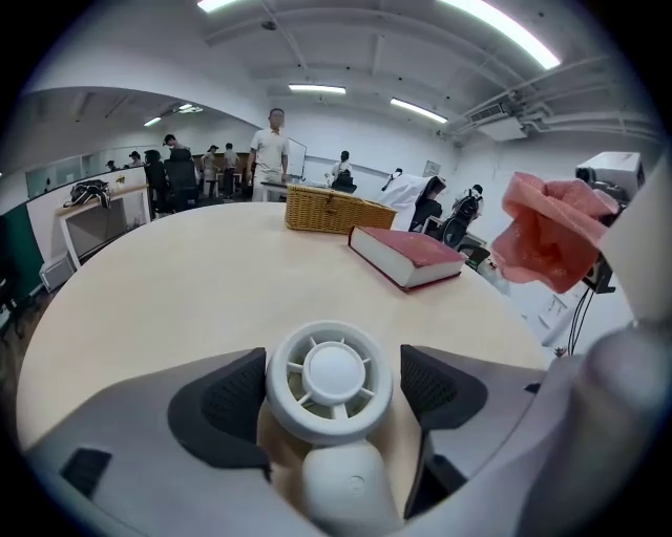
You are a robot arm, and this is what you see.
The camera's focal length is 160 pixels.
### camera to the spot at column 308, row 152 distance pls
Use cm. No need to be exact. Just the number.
401

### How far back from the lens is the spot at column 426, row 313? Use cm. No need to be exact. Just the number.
21

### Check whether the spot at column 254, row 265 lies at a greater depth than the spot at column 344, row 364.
yes

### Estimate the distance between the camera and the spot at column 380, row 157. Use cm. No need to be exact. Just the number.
389

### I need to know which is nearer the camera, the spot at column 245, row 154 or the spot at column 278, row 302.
spot at column 278, row 302

